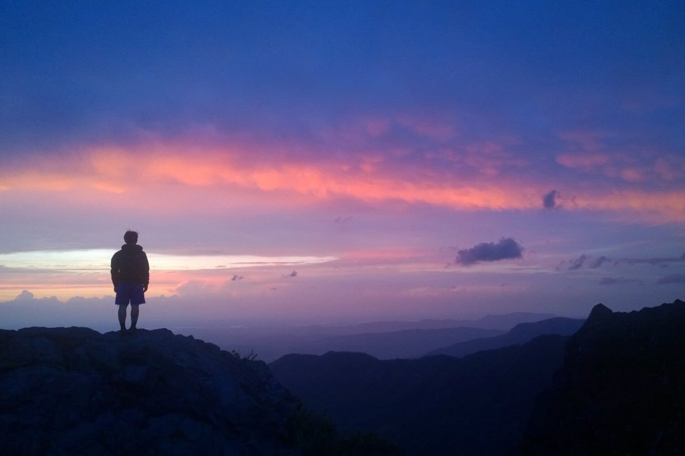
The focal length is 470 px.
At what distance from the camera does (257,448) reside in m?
10.4

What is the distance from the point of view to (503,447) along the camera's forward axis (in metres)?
27.1

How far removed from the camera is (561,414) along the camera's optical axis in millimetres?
17078

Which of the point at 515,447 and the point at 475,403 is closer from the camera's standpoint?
the point at 515,447

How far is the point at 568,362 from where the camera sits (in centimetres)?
1894

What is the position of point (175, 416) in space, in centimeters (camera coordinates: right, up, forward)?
(-350, -395, 979)

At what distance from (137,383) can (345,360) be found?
4024 cm

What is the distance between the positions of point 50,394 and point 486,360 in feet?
131

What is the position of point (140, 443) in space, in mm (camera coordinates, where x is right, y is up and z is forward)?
(-3862, -4138, 8945)

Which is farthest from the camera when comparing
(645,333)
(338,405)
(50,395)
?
(338,405)

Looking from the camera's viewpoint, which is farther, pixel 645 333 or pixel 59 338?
pixel 645 333

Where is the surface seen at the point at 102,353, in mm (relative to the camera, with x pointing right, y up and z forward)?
(-5221, -2727, 10141)

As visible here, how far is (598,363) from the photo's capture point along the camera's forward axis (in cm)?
1697

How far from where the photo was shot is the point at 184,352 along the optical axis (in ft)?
38.4

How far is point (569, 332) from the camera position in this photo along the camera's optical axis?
2594 inches

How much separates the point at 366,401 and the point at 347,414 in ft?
10.2

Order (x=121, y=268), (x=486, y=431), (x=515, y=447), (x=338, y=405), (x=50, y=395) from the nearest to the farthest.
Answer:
(x=50, y=395)
(x=121, y=268)
(x=515, y=447)
(x=486, y=431)
(x=338, y=405)

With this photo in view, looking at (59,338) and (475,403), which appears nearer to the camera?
(59,338)

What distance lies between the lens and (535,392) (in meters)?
34.2

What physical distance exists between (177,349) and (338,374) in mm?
35517

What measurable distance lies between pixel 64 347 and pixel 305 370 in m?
37.0

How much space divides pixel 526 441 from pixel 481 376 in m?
22.8

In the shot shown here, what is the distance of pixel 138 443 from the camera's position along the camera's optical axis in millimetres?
8930
